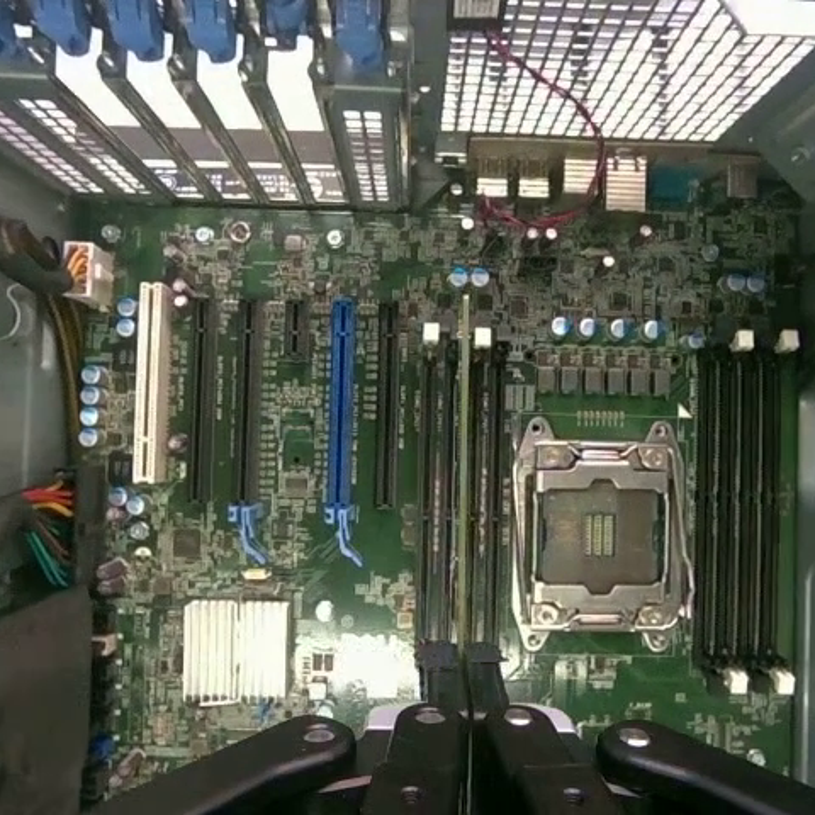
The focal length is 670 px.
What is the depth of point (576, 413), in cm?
30.1
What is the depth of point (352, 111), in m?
0.207
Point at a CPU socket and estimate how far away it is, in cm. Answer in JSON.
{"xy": [603, 564], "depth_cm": 29.7}
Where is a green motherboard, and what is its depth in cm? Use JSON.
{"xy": [320, 525], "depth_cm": 29.7}
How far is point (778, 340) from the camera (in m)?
0.289
